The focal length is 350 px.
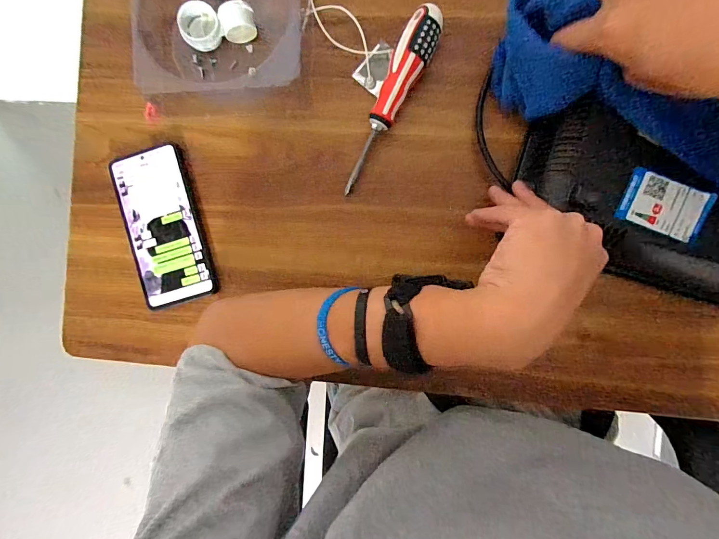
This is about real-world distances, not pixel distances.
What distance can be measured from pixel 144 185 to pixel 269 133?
0.462ft

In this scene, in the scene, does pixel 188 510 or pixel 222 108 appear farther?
pixel 222 108

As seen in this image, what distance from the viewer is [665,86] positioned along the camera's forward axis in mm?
231

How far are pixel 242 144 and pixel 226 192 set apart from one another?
0.054 meters

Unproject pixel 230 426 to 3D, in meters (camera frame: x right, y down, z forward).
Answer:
(-0.089, 0.108, 0.244)

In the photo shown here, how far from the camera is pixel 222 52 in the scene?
0.374 meters

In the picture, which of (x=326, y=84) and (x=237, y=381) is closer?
(x=237, y=381)

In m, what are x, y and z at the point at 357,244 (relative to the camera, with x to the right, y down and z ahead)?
(-0.002, -0.026, 0.367)

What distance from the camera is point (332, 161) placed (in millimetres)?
367

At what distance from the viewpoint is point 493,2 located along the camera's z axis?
34.5cm

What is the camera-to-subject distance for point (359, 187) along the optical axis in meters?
0.359

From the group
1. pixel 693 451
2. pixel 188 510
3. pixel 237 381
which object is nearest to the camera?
pixel 188 510

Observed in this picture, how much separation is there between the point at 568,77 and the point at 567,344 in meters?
0.239

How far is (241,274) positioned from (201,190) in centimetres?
10.0

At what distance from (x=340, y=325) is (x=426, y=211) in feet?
0.530

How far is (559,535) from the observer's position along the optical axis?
237 millimetres

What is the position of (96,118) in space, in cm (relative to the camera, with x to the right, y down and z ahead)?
(-28.0, -16.2, 37.6)

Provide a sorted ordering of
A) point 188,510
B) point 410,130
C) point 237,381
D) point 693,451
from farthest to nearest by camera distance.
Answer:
1. point 693,451
2. point 410,130
3. point 237,381
4. point 188,510

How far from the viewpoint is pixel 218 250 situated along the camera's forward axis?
369 millimetres

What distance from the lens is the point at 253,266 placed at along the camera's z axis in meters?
0.369

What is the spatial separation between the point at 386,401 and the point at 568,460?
0.213 meters

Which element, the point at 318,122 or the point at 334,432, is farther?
the point at 334,432

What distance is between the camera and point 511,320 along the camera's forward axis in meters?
0.210
